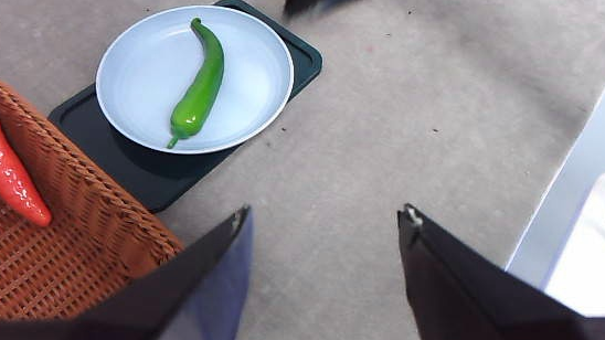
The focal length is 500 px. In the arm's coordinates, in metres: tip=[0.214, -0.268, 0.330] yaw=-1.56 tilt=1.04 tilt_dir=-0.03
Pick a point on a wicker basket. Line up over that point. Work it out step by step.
Wicker basket: at (28, 272)
Going straight down, the gripper lands: below the picture
Offset right in the picture ≈ -0.228 m
Offset up in the picture ≈ 0.102 m
Picture right, in the arm's axes = (cos(yaw), sin(yaw)) = (cos(-1.56), sin(-1.56)) = (0.011, -1.000)
Picture up, in the arm's axes = (-sin(yaw), cos(yaw)) = (1.000, 0.011)
Move = offset right × picture right + offset up × picture up = -0.228 × (0.011, -1.000) + 0.102 × (1.000, 0.011) = (0.099, 0.229) m
Goal = tip + move = (0.214, -0.268) + (0.099, 0.229) = (0.313, -0.039) m
Distance to move = √(0.099² + 0.229²) = 0.249 m
Already lined up (within 0.02 m)? 0.249 ≥ 0.02, so no
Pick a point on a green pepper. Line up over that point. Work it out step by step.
Green pepper: at (192, 109)
Going straight down, the gripper lands: below the picture
Offset right in the picture ≈ -0.116 m
Offset up in the picture ≈ 0.263 m
Picture right, in the arm's axes = (cos(yaw), sin(yaw)) = (cos(-1.56), sin(-1.56)) = (0.011, -1.000)
Picture up, in the arm's axes = (-sin(yaw), cos(yaw)) = (1.000, 0.011)
Move = offset right × picture right + offset up × picture up = -0.116 × (0.011, -1.000) + 0.263 × (1.000, 0.011) = (0.262, 0.119) m
Goal = tip + move = (0.214, -0.268) + (0.262, 0.119) = (0.476, -0.149) m
Distance to move = √(0.262² + 0.119²) = 0.288 m
Already lined up (within 0.02 m)? 0.288 ≥ 0.02, so no
